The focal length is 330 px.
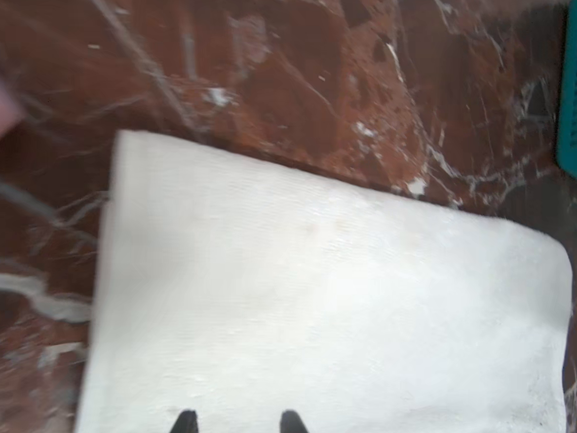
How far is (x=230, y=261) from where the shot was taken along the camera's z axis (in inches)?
6.62

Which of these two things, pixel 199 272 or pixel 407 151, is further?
pixel 407 151

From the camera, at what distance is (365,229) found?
0.713 ft

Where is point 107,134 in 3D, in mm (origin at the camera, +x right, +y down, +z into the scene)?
(-88, -37, 153)

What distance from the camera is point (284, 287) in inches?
7.27

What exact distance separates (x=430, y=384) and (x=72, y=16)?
30.3cm

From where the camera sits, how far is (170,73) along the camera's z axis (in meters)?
0.174

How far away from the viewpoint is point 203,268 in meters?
0.161

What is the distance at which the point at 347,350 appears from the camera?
20.9cm

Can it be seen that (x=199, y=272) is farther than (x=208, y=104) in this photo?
No

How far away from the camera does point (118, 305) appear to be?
140 millimetres

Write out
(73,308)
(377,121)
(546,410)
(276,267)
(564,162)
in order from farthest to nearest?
(564,162) → (546,410) → (377,121) → (276,267) → (73,308)

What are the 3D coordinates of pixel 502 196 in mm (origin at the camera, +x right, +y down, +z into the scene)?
(203, -16, 359)

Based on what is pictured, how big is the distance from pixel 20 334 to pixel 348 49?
25.3 centimetres

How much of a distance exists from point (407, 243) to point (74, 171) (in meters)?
0.205

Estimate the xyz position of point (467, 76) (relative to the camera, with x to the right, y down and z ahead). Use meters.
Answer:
(0.155, -0.114, 0.333)

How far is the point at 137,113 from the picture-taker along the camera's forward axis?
0.162 m

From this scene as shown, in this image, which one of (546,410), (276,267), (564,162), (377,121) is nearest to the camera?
(276,267)

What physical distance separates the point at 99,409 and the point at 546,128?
1.601 feet

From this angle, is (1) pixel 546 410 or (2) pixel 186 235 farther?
(1) pixel 546 410

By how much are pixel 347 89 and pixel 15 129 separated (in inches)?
7.89

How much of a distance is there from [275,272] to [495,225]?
213mm

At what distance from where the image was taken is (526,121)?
392 mm
